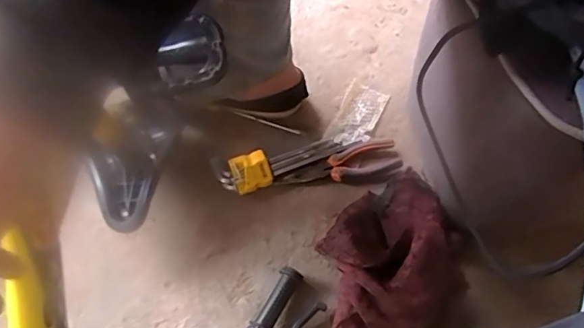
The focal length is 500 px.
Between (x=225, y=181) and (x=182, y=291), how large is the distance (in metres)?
0.16

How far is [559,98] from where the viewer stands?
0.41 m

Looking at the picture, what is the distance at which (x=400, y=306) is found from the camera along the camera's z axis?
0.59 m

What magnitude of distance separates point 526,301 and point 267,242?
354mm

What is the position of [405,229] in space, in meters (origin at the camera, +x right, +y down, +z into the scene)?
(0.147, 0.085, 0.640)

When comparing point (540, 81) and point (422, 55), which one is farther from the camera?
point (422, 55)

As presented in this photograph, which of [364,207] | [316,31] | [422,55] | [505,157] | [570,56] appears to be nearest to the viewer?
[570,56]

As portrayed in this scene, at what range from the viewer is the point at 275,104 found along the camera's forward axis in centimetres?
75.1

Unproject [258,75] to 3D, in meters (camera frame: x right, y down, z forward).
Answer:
(-0.042, -0.112, 0.639)

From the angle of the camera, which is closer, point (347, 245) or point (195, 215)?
point (347, 245)

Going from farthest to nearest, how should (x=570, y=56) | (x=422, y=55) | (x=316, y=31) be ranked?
(x=316, y=31), (x=422, y=55), (x=570, y=56)

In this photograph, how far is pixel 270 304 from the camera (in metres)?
0.64

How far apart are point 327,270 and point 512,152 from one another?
0.31 meters

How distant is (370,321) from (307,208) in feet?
0.62

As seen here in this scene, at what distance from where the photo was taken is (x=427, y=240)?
0.60m

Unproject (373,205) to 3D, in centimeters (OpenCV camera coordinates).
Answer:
(11.1, 5.6, 67.5)

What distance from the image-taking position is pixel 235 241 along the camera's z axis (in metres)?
0.71

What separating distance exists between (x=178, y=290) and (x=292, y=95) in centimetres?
32.0

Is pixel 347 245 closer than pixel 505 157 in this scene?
No

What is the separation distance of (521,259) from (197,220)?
0.46m

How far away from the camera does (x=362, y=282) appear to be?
0.61m

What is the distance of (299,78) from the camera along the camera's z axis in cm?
73.3

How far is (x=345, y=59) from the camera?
2.732 feet
